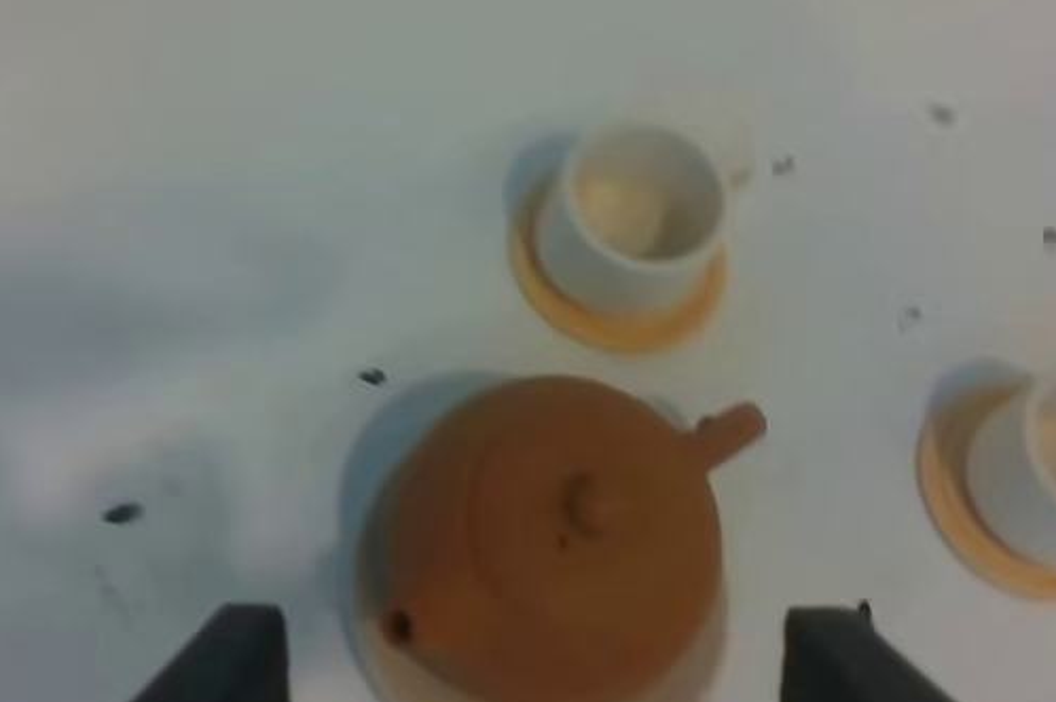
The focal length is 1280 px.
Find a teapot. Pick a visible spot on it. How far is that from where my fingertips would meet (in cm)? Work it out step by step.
Where the fingertips would meet: at (548, 648), depth ~ 12.4 cm
Teapot: at (566, 552), depth ~ 30.2 cm
Ahead = object depth - fingertip depth = 30.2 - 12.4 = 17.8 cm
Right of the fingertips ~ 0.9 cm
Down from the fingertips ~ 2.1 cm
Distance = sqrt(ahead**2 + right**2 + down**2) = sqrt(17.8**2 + 0.9**2 + 2.1**2) = 17.9 cm
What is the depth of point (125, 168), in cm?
40.6
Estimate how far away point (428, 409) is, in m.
0.389
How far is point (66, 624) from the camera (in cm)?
34.0
